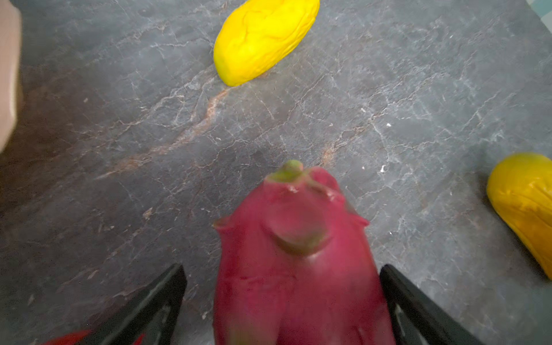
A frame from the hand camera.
The up/down offset of the yellow fruit @ 263,30 from the tool axis, in the end effector's frame, is 4 inches up.
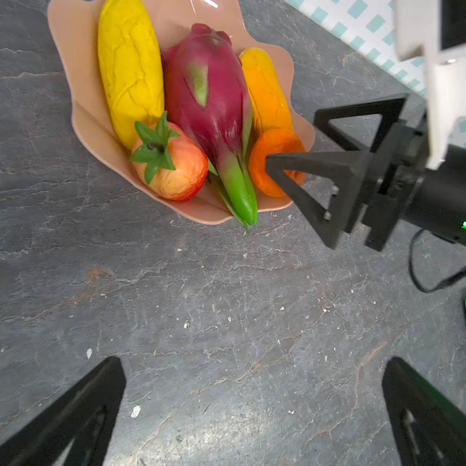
The up/down offset of the fruit bowl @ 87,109 from the tool axis, in the end effector's frame, is 3 inches up.
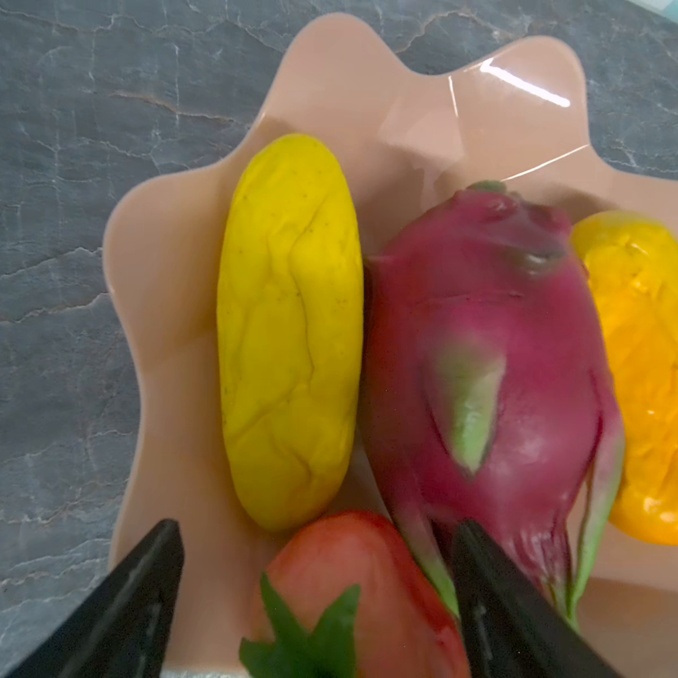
The up/down offset of the fruit bowl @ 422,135 from the tool axis, in the end effector's frame, is 3 inches up.
